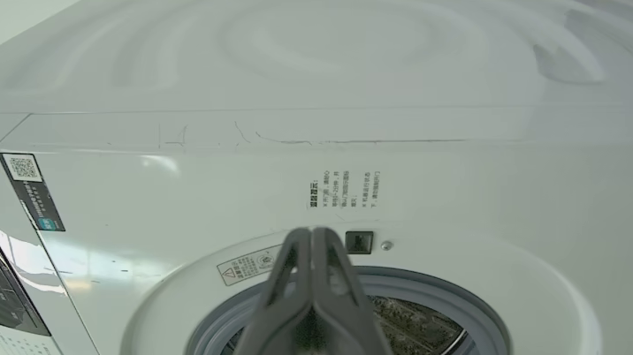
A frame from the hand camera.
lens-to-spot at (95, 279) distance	0.341 m
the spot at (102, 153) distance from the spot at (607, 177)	0.335 m
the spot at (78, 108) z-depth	0.323 m
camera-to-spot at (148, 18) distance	0.553 m
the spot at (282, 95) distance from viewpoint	0.343 m
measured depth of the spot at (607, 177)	0.295 m
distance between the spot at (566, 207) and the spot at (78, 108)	0.360 m
